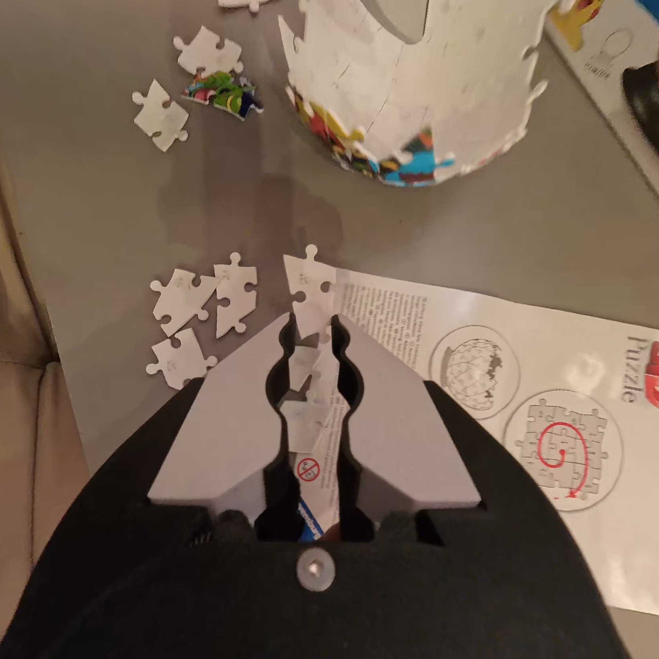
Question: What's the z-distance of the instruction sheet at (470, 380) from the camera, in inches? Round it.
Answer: The instruction sheet at (470, 380) sits about 7 in away.

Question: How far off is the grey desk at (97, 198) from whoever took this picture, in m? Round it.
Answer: Around 0.18 m.

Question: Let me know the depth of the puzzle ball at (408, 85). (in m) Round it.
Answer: It's roughly 0.18 m from the lens.

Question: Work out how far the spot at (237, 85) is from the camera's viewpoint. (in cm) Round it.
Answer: Around 20 cm.

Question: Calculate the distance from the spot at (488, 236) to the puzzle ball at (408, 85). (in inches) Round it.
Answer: Estimated: 4 in.

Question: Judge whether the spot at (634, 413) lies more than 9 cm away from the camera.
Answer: Yes

